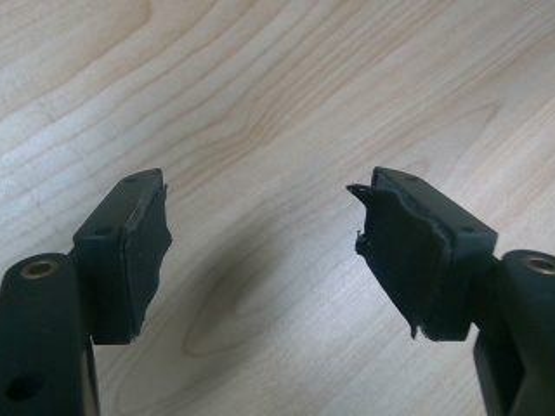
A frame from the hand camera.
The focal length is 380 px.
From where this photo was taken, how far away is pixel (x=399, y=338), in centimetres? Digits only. 15.0
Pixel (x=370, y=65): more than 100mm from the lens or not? Yes.
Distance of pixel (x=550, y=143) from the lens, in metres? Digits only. 0.185
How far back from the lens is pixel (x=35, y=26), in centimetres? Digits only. 14.2
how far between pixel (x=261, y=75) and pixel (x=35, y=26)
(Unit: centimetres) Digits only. 9.3
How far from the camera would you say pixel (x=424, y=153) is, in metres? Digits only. 0.169
